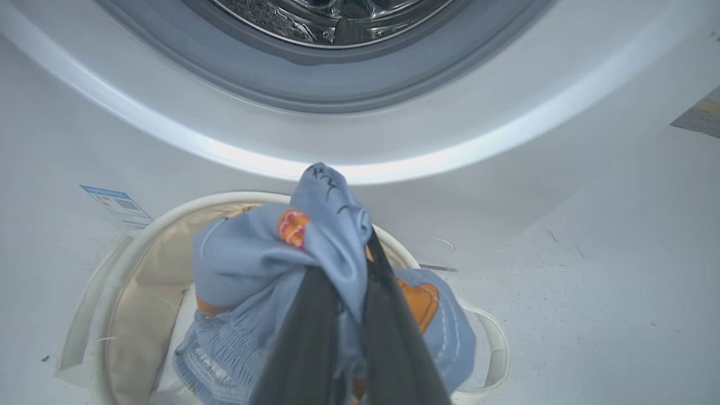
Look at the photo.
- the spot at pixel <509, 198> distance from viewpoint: 28 cm
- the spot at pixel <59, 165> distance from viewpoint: 29 cm
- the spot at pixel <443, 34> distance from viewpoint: 19 cm
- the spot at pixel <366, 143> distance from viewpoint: 26 cm
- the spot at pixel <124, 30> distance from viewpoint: 18 cm
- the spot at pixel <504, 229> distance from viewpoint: 34 cm
